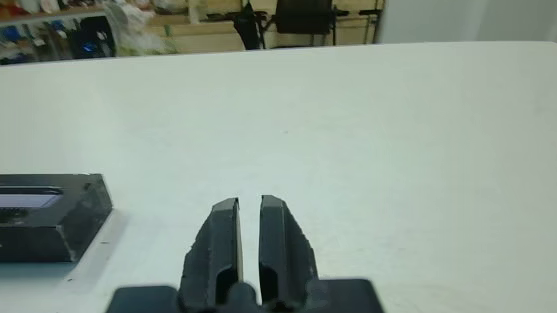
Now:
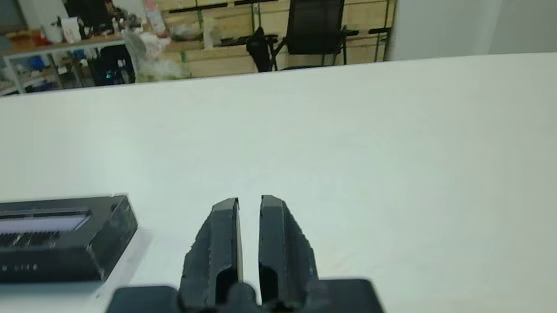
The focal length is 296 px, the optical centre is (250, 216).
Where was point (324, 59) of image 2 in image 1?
[313, 39]
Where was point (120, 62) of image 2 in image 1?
[100, 35]
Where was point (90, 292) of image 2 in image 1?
[61, 275]
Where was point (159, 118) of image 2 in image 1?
[139, 93]
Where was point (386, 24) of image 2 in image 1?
[376, 6]
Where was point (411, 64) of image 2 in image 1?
[401, 46]
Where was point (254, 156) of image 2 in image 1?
[239, 135]
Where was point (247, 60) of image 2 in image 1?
[234, 37]
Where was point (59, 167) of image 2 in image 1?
[30, 142]
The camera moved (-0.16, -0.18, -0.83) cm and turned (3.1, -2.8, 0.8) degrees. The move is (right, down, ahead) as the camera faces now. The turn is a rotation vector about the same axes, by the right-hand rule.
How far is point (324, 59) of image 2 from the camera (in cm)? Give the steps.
Match in image 1: (313, 39)
Lens distortion: small
With the camera's turn undone = (313, 39) rotated by (-3.1, 2.8, -0.8) degrees = (324, 57)
Parallax in y = 57 - 59 = -2 px, too small to triangulate
Estimated depth ≈ 256.1 cm
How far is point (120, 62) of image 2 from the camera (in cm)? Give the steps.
Match in image 1: (100, 35)
Lens distortion: small
With the camera's turn undone = (100, 35) rotated by (-3.1, 2.8, -0.8) degrees = (120, 62)
Parallax in x = 120 - 120 = 0 px, too small to triangulate
Estimated depth ≈ 312.9 cm
